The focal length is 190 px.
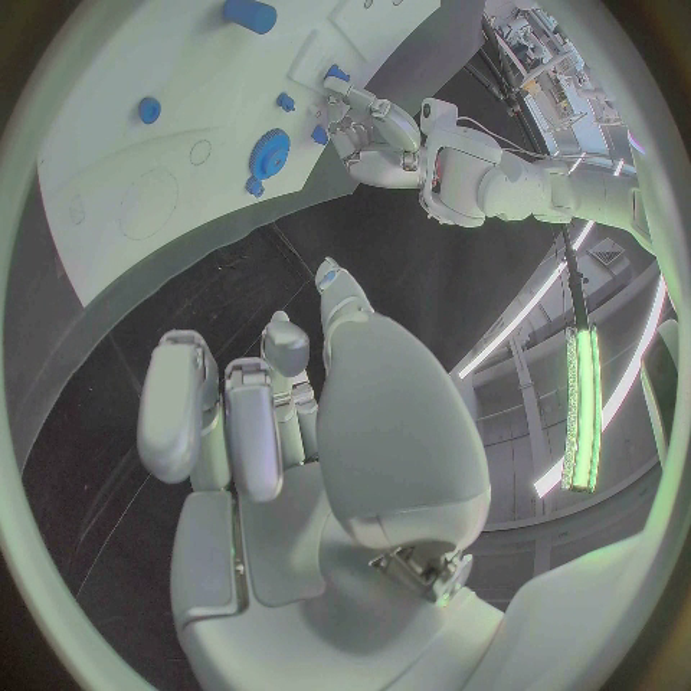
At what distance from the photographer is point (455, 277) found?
98.5cm

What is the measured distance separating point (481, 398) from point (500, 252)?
8.242 ft

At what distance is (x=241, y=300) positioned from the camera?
0.71 meters

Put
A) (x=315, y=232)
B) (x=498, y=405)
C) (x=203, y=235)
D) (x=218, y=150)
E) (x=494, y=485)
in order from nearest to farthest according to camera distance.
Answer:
1. (x=218, y=150)
2. (x=203, y=235)
3. (x=315, y=232)
4. (x=494, y=485)
5. (x=498, y=405)

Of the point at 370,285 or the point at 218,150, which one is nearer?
the point at 218,150

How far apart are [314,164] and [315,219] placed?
66.9 centimetres

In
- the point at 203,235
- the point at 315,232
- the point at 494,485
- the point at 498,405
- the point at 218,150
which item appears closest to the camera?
the point at 218,150

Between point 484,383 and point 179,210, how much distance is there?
3.64m

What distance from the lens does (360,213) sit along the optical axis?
92.1cm

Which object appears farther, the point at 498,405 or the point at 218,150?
the point at 498,405

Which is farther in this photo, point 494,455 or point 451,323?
point 494,455

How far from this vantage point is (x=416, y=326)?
1.12m

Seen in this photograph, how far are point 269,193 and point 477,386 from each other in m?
3.49

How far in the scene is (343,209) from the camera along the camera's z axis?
3.007 feet

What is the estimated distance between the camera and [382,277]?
1.04 m

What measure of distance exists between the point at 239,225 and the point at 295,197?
0.15 metres

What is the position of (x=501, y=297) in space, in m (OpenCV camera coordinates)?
(1.050, -0.247, 0.978)

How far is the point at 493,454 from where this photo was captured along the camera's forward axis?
2150 mm

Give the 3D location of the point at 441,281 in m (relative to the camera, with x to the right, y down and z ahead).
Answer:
(0.590, -0.294, 1.007)

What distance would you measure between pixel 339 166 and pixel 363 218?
0.56 m

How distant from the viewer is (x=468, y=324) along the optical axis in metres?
1.07

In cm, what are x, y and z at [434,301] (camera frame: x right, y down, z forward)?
(56.1, -20.5, 105.4)

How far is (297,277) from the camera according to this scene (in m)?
0.91
